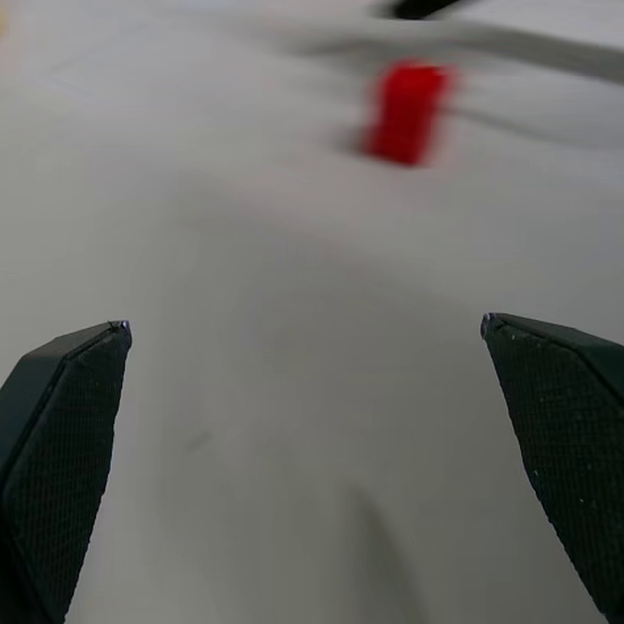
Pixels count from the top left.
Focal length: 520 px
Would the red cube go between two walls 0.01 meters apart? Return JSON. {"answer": false}
